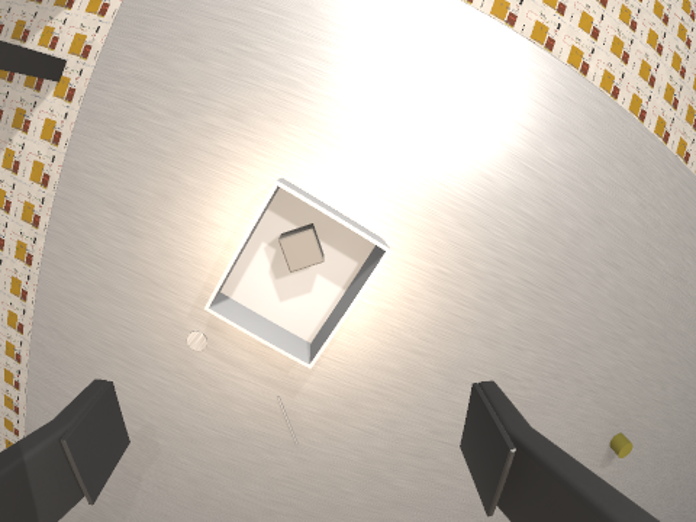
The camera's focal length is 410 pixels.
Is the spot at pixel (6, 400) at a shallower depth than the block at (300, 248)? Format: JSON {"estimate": false}
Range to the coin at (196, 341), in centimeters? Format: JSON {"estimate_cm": 40.8}
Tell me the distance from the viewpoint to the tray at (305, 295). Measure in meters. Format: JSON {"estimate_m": 0.401}
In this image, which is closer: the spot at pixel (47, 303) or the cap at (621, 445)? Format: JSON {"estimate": "spot at pixel (47, 303)"}
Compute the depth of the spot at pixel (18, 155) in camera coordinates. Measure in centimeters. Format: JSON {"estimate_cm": 118.9}
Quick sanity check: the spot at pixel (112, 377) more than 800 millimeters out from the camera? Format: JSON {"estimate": false}
